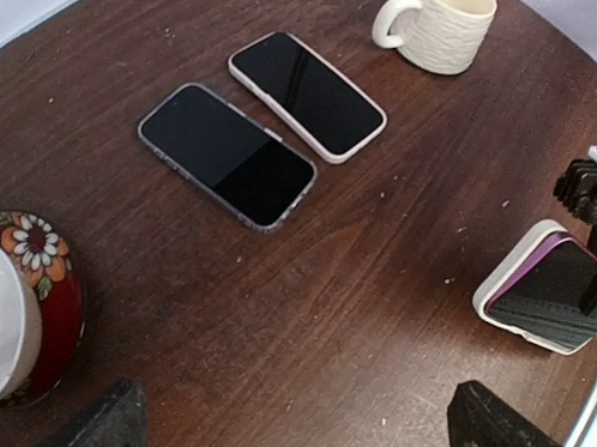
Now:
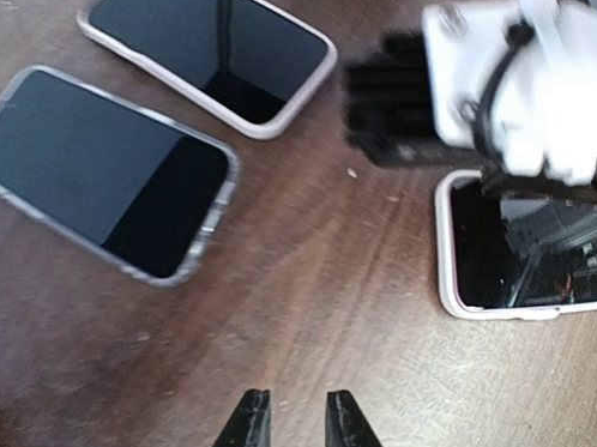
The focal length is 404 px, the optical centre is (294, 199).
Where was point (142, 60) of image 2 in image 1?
[266, 98]
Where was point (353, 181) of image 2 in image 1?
[381, 199]
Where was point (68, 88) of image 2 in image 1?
[217, 103]
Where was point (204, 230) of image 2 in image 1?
[292, 206]
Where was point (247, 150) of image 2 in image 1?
[323, 168]
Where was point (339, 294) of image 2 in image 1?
[361, 260]
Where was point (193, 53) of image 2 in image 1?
[300, 102]
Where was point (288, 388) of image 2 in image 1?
[320, 308]
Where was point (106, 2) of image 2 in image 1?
[244, 53]
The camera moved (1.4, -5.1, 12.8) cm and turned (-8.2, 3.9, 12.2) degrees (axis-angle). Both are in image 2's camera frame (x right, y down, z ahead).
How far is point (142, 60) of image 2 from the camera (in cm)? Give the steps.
In image 1: (266, 98)
Lens distortion: too large to triangulate
Depth ≈ 20.3 cm
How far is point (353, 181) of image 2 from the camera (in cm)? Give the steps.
In image 1: (381, 199)
Lens distortion: small
Without the rotation = (381, 199) rotated by (8.2, -3.9, -12.2) degrees = (346, 126)
Parallax in y = 126 - 181 = -55 px
Pixels from centre = 126 - 199 = -73 px
Depth = (focal length * move down - pixels from centre * move ahead) / parallax = (404 * (-5.1) - (-73) * 12.8) / (-55) = (-2060.4 - (-934.4)) / (-55) = -1126 / (-55) = 20.5 cm
